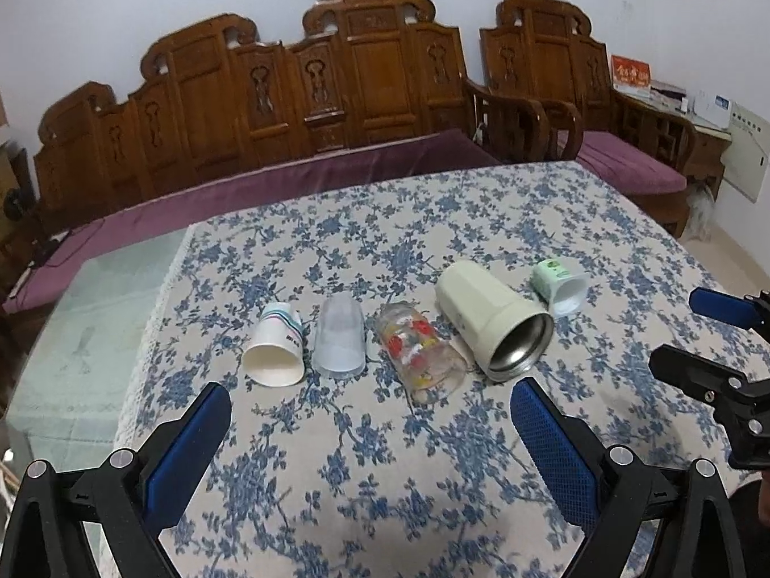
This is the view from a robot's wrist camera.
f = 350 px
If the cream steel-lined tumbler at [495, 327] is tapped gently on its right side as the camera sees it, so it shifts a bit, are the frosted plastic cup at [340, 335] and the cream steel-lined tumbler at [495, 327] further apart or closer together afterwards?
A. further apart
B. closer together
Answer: B. closer together
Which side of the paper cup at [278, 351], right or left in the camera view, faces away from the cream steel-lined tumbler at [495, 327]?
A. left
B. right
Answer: A. left
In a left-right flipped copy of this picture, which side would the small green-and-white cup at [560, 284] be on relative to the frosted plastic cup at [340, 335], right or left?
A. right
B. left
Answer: B. left
